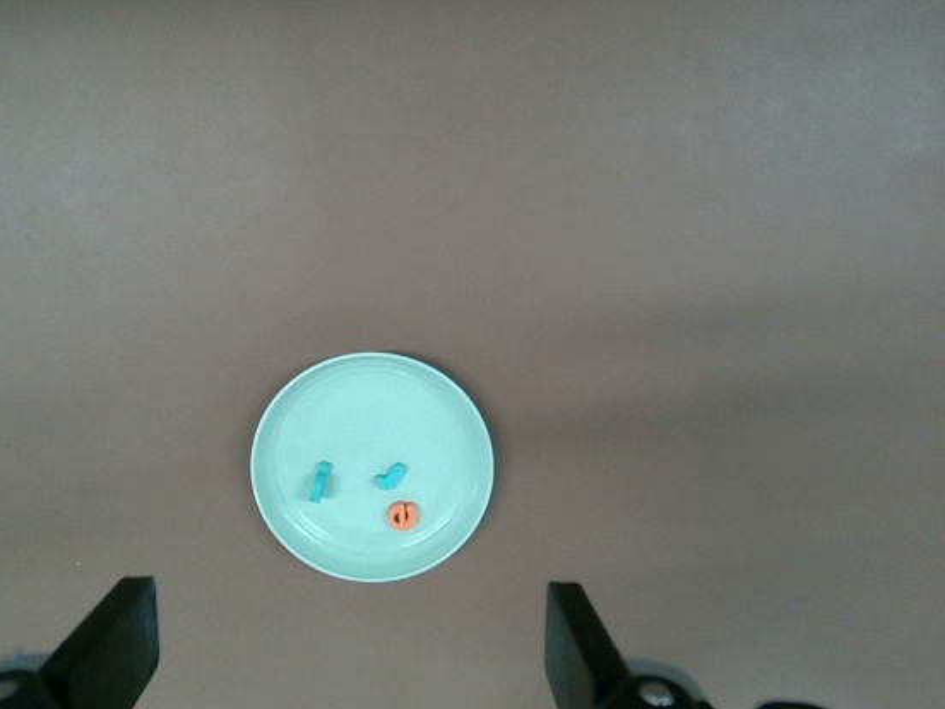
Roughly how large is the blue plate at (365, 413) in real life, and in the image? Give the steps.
True size ~ 19.7 cm
Edge pixels: (252, 467), (492, 467)
Size in pixels = 492 - 252 = 240 px
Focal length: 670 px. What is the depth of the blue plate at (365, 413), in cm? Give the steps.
Distance from the camera = focal length * true size / size in pixels = 670 * 19.7 / 240 = 55.0 cm
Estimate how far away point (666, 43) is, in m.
0.499
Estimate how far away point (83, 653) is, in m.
0.117
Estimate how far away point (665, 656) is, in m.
0.598
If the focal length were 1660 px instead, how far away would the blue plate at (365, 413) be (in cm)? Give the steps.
Distance from the camera = focal length * true size / size in pixels = 1660 * 19.7 / 240 = 136.3 cm
